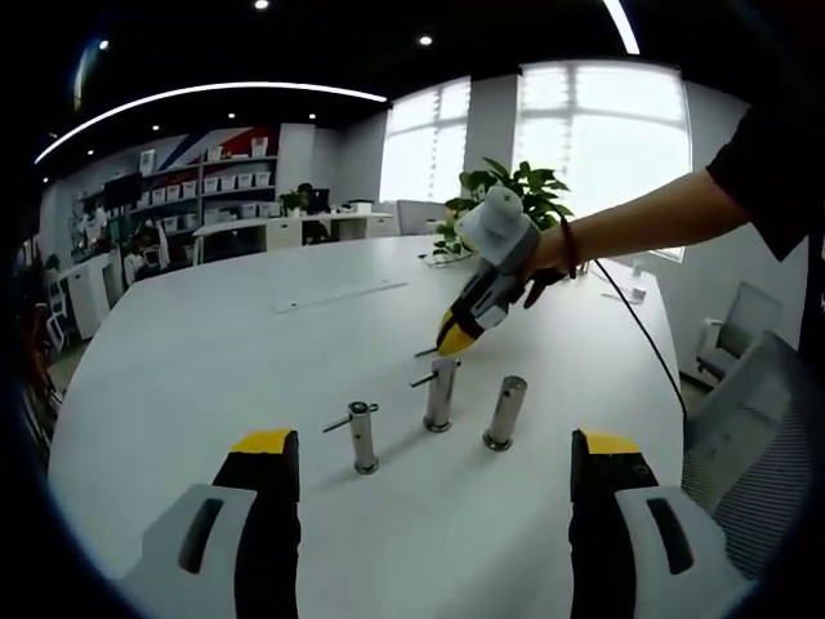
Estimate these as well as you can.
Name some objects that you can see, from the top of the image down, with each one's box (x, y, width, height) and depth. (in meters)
- white storage bin: [251, 137, 17, 20], 3.679 m
- green potted plant: [433, 157, 139, 103], 0.746 m
- white storage bin: [255, 172, 16, 15], 4.013 m
- white storage bin: [220, 174, 16, 18], 3.510 m
- white storage bin: [241, 202, 17, 17], 4.062 m
- white storage bin: [204, 209, 16, 17], 3.525 m
- metal cylinder: [423, 359, 36, 74], 0.217 m
- metal cylinder: [482, 377, 45, 74], 0.200 m
- metal cylinder: [348, 401, 31, 74], 0.170 m

